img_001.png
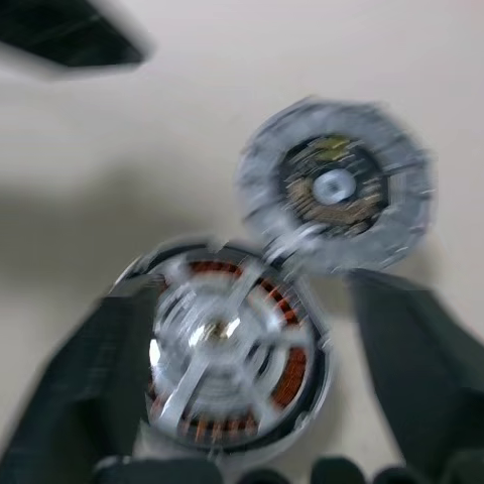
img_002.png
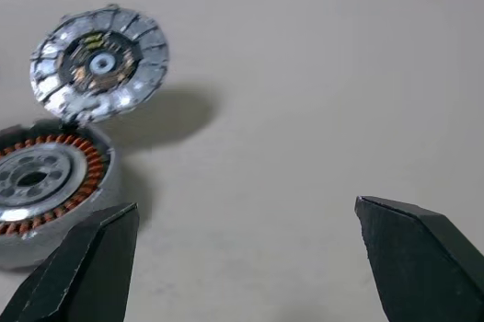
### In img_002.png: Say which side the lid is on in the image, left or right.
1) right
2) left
2)

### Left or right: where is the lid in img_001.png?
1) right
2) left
1)

